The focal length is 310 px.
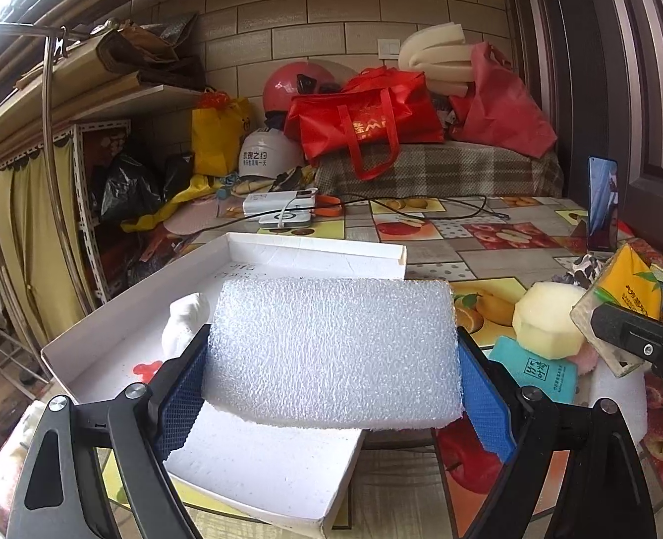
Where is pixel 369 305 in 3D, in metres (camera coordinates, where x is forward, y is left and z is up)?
(0.105, -0.013, -0.013)

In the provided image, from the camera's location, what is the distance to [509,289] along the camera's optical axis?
30.9 cm

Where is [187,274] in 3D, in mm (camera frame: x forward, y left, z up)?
(335, 171, -8)

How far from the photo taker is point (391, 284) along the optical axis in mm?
110

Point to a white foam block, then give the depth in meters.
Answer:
[332, 349], 0.097 meters

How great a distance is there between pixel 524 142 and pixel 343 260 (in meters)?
0.649

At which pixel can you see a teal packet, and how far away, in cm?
(537, 371), 16.4 cm

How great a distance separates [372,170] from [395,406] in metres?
0.713

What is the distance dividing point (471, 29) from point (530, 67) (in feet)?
0.971

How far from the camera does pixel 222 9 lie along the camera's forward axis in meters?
0.806

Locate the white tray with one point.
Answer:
[317, 252]

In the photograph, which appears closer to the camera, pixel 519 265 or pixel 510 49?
pixel 519 265

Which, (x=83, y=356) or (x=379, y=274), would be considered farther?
(x=379, y=274)

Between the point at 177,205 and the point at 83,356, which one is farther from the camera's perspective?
the point at 177,205

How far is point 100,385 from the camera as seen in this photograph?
0.612 feet

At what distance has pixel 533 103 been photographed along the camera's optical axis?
2.030 feet

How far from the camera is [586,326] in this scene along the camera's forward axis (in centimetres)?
10.9

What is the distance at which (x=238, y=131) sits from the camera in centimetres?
83.8

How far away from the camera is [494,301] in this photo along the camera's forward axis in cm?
29.3

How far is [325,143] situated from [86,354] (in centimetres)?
67.7

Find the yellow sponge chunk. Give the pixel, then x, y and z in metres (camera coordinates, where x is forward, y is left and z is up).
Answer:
(547, 319), at (0.169, -0.147, -0.036)
